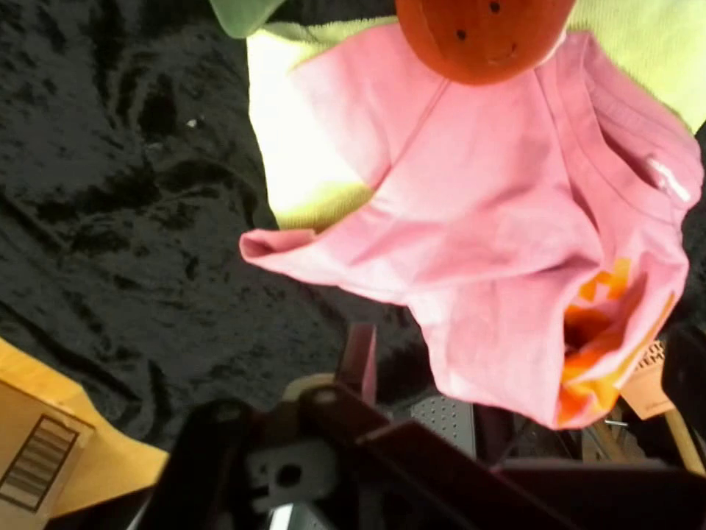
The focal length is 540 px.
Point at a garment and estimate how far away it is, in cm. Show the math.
Location: (530, 171)
Opposite edges: (349, 166), (687, 264)
Apparent size = sqrt((687 - 349)**2 + (264 - 166)**2) = 352 px
Physical size ~ 17.8 cm
Distance from the camera = focal length * physical size / apparent size = 540 * 17.8 / 352 = 27.3 cm
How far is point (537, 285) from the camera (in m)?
0.275
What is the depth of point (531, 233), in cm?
26.6
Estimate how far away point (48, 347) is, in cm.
43.6
